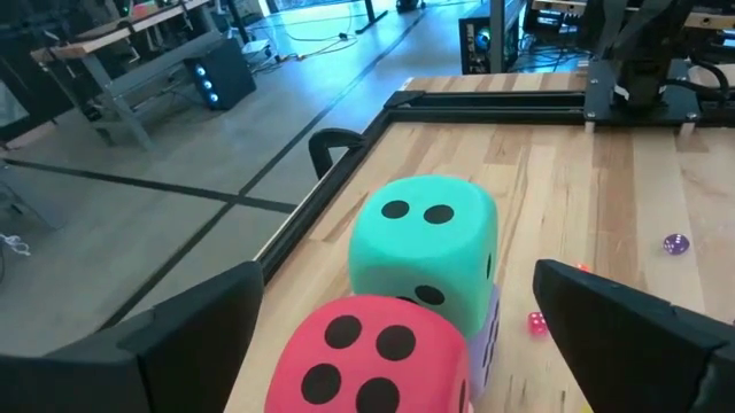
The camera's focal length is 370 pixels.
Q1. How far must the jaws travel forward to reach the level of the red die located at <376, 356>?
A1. around 0.031 metres

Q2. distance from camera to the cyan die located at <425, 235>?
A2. around 0.207 metres

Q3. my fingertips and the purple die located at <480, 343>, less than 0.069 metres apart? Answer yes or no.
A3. no

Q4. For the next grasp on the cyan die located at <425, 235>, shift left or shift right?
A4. right

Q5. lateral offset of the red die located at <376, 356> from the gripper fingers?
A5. left 0.007 metres

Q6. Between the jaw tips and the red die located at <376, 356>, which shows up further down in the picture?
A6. the red die located at <376, 356>

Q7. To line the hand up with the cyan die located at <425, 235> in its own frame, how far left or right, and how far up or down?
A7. right 0.020 metres / down 0.029 metres

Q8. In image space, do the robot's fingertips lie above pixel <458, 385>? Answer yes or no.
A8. yes

